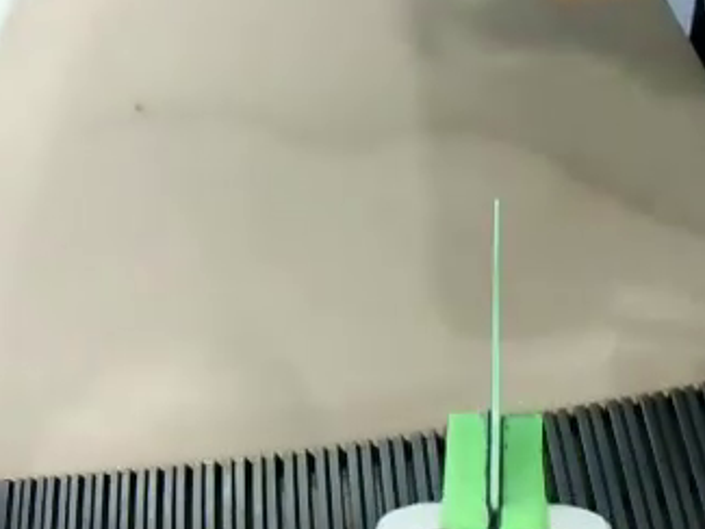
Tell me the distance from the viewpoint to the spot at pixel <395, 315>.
About 42.9 cm.
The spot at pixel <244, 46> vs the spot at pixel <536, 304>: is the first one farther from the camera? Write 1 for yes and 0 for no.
1
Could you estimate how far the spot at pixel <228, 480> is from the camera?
About 37.1 cm.
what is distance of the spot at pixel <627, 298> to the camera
About 40.3 cm.
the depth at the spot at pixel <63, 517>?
About 37.5 cm.
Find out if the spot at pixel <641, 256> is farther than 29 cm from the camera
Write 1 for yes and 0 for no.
1
